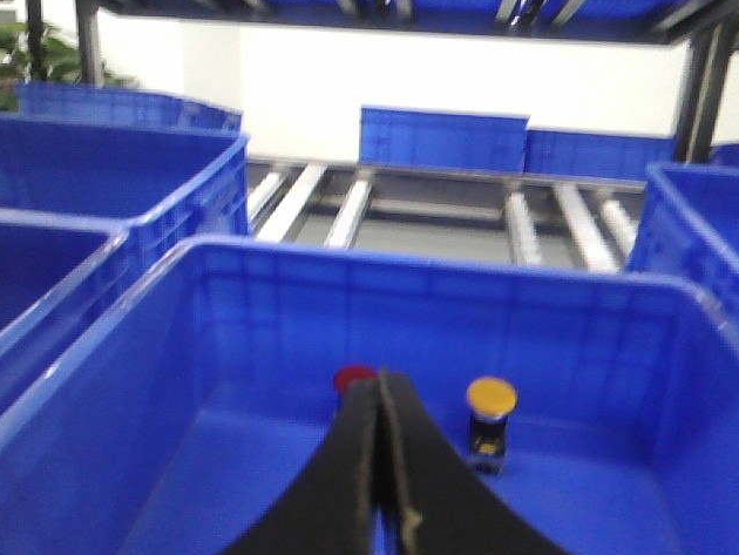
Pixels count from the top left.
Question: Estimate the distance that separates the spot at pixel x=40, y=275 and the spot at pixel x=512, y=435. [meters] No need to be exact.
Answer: 0.46 m

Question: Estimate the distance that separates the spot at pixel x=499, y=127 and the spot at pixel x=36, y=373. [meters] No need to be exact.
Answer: 1.28 m

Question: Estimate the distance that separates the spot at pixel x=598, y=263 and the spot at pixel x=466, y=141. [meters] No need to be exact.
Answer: 0.73 m

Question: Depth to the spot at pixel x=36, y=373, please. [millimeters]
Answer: 386 mm

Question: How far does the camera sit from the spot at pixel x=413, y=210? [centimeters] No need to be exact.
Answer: 114 cm

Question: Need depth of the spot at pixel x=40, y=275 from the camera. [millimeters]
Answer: 538 mm

